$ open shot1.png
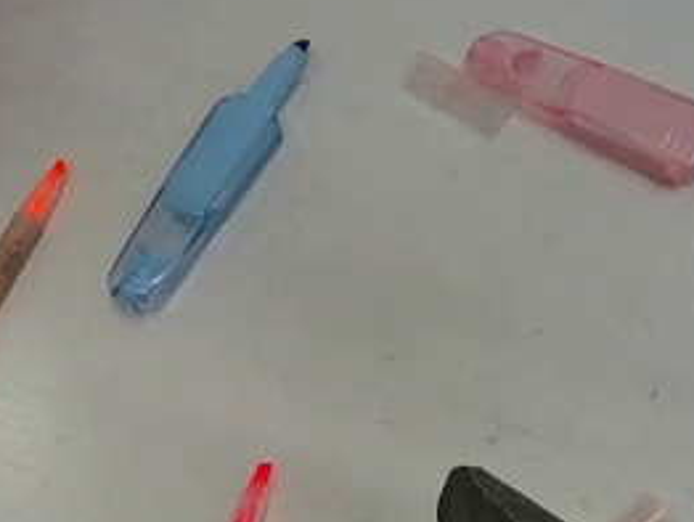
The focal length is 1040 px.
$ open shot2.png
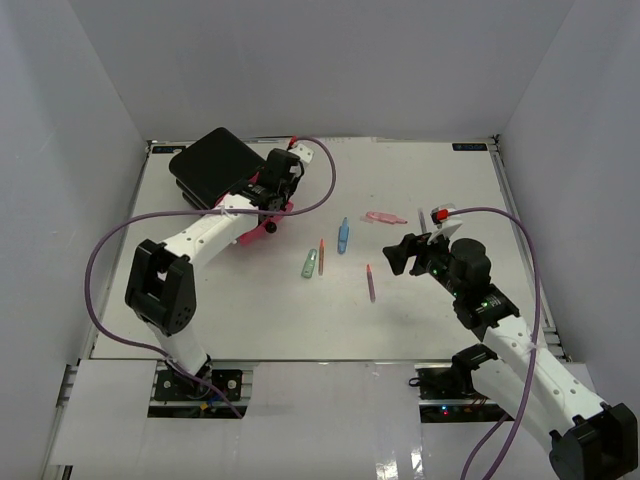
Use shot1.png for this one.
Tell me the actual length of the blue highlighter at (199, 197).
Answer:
117 mm.
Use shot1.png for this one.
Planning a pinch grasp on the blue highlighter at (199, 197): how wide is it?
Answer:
26 mm.
